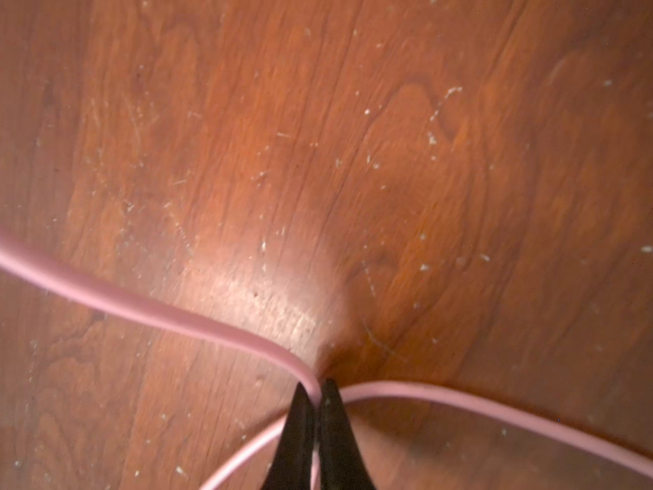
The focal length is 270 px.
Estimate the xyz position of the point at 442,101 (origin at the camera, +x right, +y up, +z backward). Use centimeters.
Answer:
(3.4, 4.0, -8.1)

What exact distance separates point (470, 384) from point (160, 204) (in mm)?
129

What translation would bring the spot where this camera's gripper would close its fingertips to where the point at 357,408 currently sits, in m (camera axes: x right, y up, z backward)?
(0.016, -0.007, -0.007)

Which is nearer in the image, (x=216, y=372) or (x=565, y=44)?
(x=565, y=44)

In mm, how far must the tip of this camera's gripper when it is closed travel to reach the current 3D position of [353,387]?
16

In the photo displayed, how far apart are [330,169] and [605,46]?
0.248 ft

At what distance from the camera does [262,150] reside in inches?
3.78

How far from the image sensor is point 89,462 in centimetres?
14.3

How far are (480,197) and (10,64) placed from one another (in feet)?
0.664

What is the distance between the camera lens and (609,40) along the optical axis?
0.071 meters

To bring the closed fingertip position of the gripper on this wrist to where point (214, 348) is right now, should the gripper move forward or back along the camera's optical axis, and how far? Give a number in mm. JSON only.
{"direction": "forward", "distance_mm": 18}

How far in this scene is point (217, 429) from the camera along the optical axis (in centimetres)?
11.9

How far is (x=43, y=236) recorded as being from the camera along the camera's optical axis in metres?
0.128

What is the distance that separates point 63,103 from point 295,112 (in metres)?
0.107

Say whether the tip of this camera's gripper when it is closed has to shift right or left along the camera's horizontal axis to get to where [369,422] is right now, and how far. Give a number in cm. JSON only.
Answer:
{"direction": "right", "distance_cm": 2.1}

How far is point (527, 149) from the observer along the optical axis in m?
0.079

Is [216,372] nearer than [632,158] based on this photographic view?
No

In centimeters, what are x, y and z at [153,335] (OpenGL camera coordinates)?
(-7.7, -3.7, -12.0)

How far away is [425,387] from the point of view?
3.75 inches

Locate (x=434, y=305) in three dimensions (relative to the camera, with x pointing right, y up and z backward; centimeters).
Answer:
(3.4, -1.8, -9.1)

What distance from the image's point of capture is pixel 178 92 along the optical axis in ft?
0.328

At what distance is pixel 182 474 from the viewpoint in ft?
0.421

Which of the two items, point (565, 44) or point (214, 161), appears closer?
point (565, 44)

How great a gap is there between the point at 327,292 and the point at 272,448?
0.224ft

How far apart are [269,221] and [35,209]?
123mm
